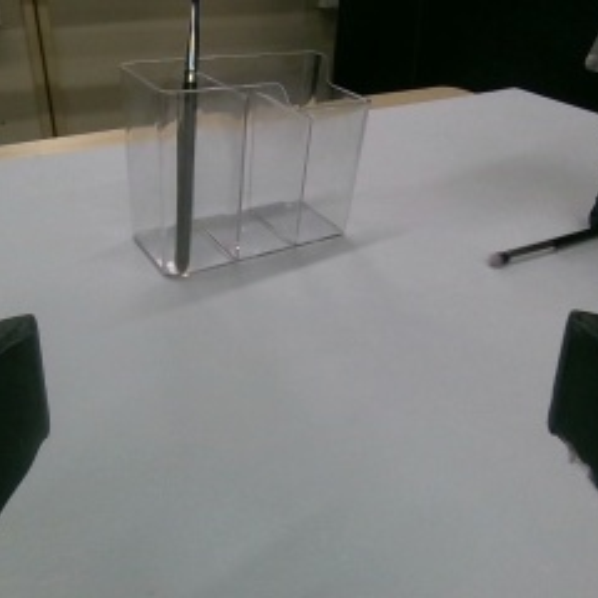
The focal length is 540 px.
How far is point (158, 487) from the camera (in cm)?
19.1
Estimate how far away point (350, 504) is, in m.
0.189
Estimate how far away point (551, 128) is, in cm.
56.0
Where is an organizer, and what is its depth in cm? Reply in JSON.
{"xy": [277, 130], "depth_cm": 27.7}
